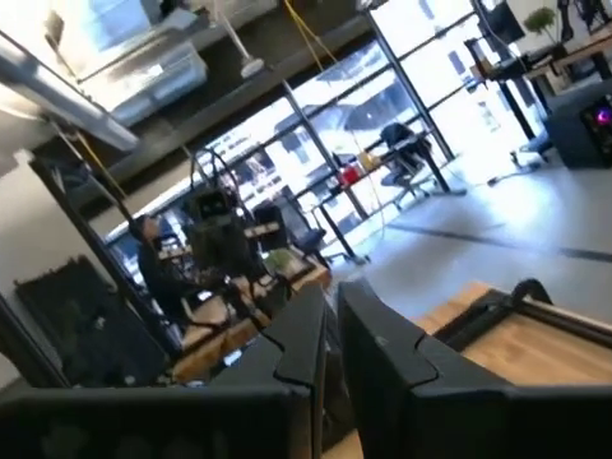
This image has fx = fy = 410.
What distance separates pixel 191,38 from the camera? Round it.
=> 3.4 meters
distance from camera to pixel 43,147? Round it.
=> 3.7 meters
Is pixel 578,170 out past 4 meters from the camera? (yes/no)
=> no
What's the depth of pixel 599,152 in this frame? Round it.
=> 3.0 meters
